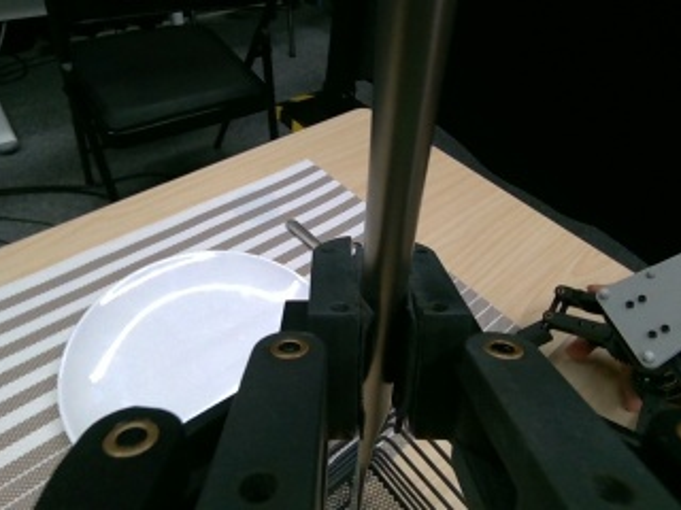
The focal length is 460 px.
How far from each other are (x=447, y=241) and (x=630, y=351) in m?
0.21

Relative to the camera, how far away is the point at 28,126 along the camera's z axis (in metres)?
1.56

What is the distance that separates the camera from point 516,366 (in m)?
0.07

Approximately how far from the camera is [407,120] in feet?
0.20

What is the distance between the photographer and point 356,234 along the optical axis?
0.46 metres

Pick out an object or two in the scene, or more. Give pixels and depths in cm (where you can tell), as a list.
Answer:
- white plate (169, 341): 35.1 cm
- desk (496, 224): 49.2 cm
- long metal utensil handle (401, 160)

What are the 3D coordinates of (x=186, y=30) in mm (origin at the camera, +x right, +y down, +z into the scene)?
(-405, -589, 1199)

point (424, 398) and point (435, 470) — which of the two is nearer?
point (424, 398)

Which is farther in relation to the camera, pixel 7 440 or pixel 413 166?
pixel 7 440

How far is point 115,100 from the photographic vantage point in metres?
0.95

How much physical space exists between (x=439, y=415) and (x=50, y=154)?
68.11 inches

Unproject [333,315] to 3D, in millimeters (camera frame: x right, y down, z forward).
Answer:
(-1, 10, 77)

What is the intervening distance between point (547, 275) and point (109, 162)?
1.41 metres

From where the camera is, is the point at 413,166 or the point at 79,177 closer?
the point at 413,166

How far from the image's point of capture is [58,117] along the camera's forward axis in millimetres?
1611

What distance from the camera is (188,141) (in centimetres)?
157.8

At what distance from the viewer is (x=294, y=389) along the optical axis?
62 mm

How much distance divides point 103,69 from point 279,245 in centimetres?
86.4
